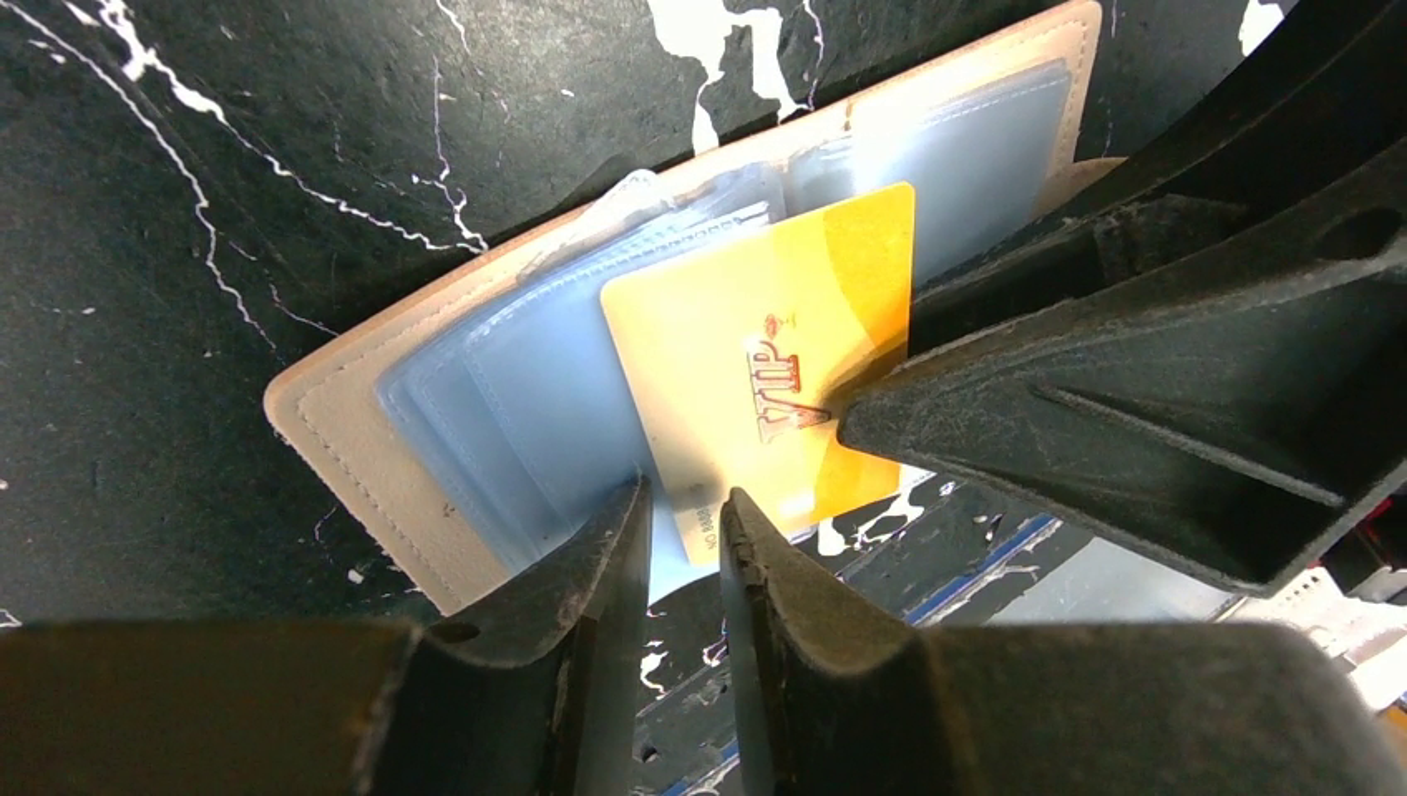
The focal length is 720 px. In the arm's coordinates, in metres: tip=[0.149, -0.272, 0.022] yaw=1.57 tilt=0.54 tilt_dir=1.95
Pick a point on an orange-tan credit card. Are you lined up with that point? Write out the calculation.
Orange-tan credit card: at (759, 324)
Where the gripper would land: (679, 490)
Offset right in the picture ≈ 0.015 m
Offset up in the picture ≈ 0.038 m
Picture right, in the arm's axes = (cos(yaw), sin(yaw)) = (cos(1.57), sin(1.57)) = (0.001, 1.000)
Picture up, in the arm's axes = (-sin(yaw), cos(yaw)) = (-1.000, 0.001)
Move = offset right × picture right + offset up × picture up = 0.015 × (0.001, 1.000) + 0.038 × (-1.000, 0.001) = (-0.038, 0.015) m
Target = tip + move = (0.149, -0.272) + (-0.038, 0.015) = (0.111, -0.257) m
Distance to move = √((-0.038)² + 0.015²) = 0.041 m
Lined up (within 0.02 m)? 0.041 ≥ 0.02, so no
